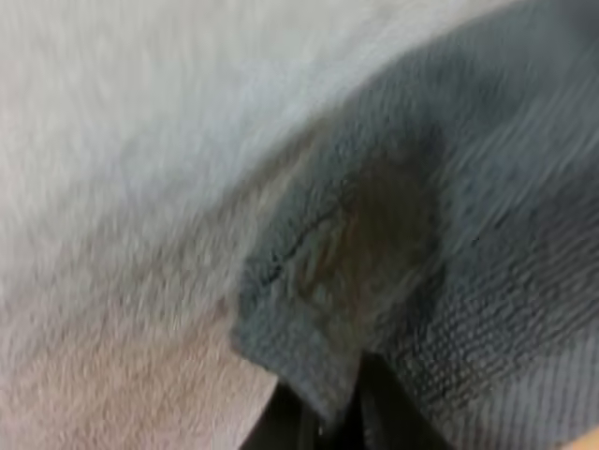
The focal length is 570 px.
- If I'm looking through this camera, how far away is point 415,108, in m?
= 0.233
- How much distance separates the camera from point 81,83, in m?
= 0.327
- Distance of point 101,87 from the lens, in m?
= 0.327
- For this image, determine the depth of point 85,253. Report lengths in m.
= 0.330
- distance camera point 170,342
Report lengths in m.
= 0.334
- Check whether the distance from the camera to point 207,168 exceeds 0.2 m. Write 1 for yes and 0 for no.
= 1
- What's the z-distance of point 122,71 from the camera, in m?
= 0.327
